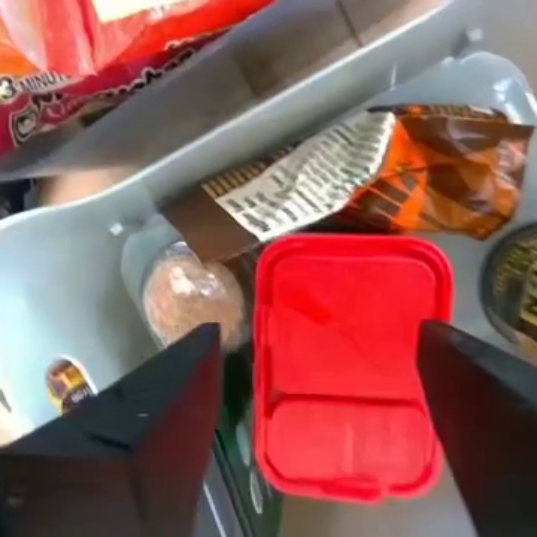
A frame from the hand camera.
**To have a horizontal scan of the image reach the small spice jar near 182,299 only after the red-lidded jar near 346,360, should it begin at the right or left edge?**
Right.

**In an upside-down mirrored copy of this picture, flipped only top to bottom, which half holds the small spice jar near 182,299: left or right?**
Left.

**If this photo were flipped upside down, would the small spice jar near 182,299 appear below the brown wrapper near 406,166?**
No.

